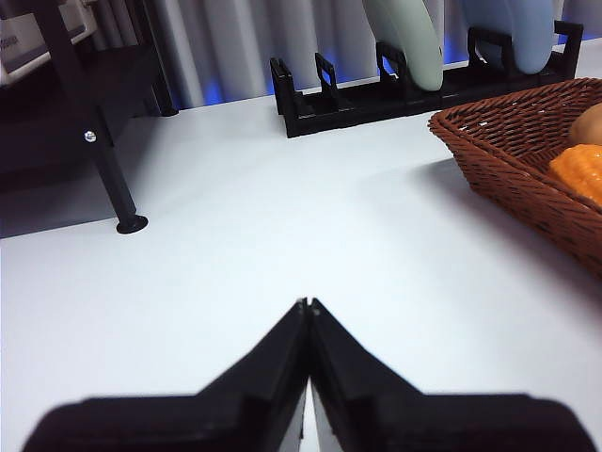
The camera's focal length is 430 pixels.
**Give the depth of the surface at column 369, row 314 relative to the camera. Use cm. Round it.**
That's 28cm.

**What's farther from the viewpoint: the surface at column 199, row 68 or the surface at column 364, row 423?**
The surface at column 199, row 68 is farther.

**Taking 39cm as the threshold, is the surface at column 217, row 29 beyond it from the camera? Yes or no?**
Yes.

